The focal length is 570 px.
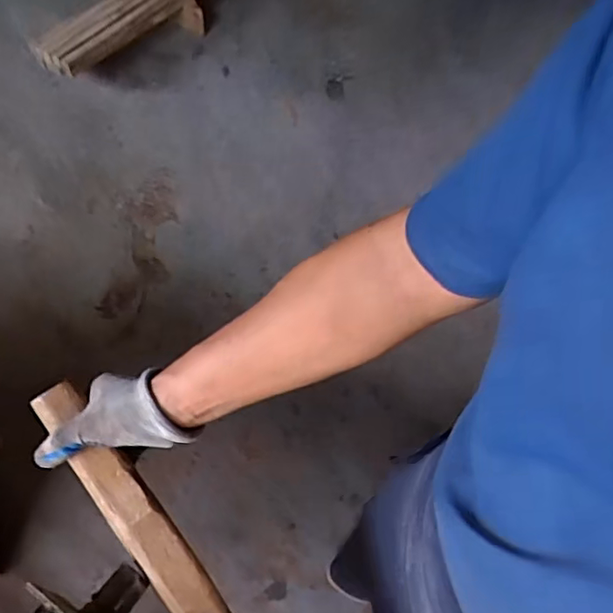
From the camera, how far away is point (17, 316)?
160.5 centimetres

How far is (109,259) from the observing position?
1704 millimetres

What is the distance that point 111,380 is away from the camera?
20.86 inches

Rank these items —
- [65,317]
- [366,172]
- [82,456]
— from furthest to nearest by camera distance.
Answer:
1. [366,172]
2. [65,317]
3. [82,456]

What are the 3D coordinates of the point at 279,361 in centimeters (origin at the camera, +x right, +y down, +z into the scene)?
(-2.4, 4.6, 46.7)

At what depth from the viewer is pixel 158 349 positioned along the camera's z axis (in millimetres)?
1782

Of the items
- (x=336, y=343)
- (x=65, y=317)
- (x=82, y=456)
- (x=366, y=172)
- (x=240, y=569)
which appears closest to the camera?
(x=336, y=343)

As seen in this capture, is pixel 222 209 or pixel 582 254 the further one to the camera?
pixel 222 209

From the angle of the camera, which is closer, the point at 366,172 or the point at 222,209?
the point at 222,209

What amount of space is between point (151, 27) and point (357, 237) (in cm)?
216.9

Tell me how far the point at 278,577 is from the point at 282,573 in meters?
0.014

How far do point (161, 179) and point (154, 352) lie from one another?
2.090ft

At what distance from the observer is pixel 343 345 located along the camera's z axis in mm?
459

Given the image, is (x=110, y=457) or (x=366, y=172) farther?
(x=366, y=172)

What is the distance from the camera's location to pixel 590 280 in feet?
0.921

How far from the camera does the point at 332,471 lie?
55.07 inches

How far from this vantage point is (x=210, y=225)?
1.831m

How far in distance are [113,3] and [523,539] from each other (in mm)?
2422

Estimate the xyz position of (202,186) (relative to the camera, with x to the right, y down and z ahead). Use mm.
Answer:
(-379, -420, 2045)

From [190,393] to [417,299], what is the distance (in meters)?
0.208

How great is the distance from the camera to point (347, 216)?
79.95 inches

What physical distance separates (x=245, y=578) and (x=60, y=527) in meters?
0.467

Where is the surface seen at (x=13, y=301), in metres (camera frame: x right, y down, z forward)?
(-0.860, -0.014, 1.597)
